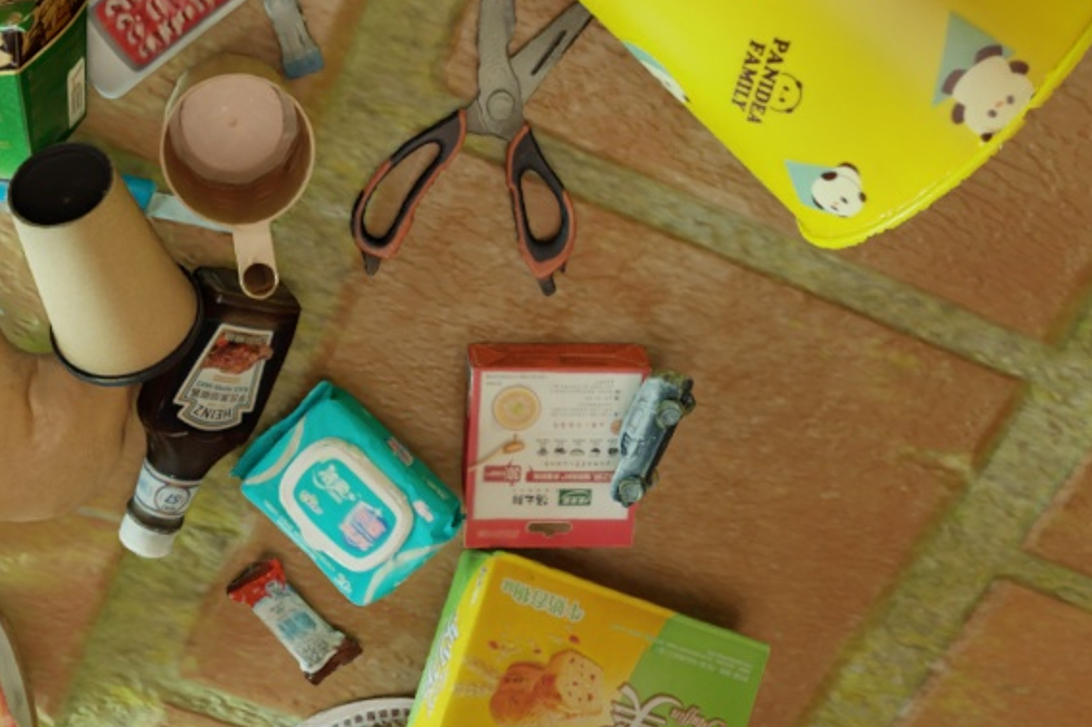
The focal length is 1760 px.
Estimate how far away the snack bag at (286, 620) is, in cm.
119.9
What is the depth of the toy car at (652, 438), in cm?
108.7
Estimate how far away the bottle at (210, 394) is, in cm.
110.8
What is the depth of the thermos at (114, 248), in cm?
99.0
